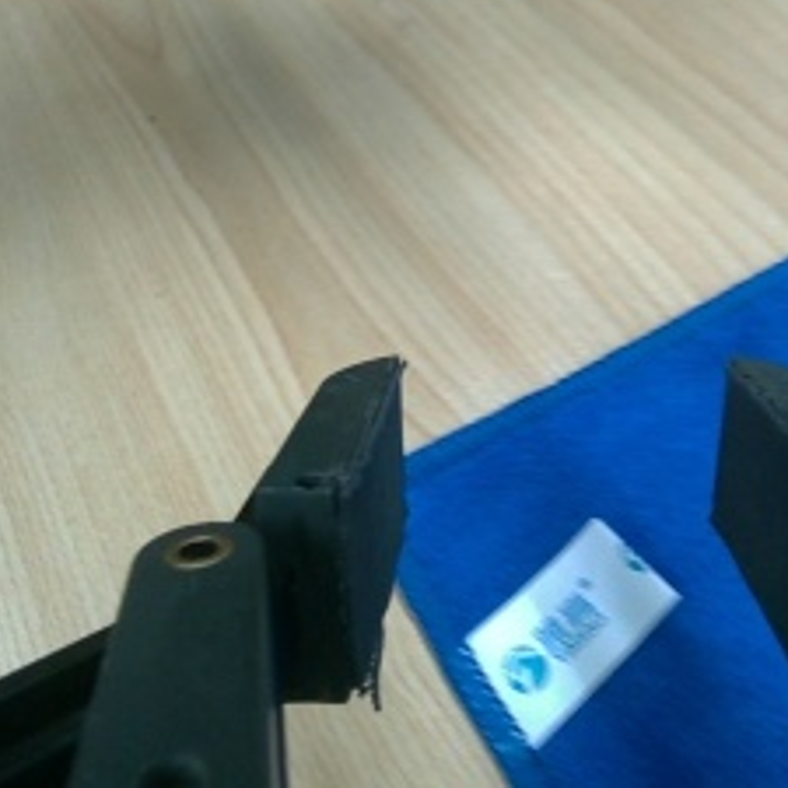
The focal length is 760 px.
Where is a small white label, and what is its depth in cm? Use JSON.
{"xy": [548, 646], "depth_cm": 13.6}
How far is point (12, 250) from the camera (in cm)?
19.0
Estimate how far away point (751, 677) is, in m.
0.132
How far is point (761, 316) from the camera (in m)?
0.174
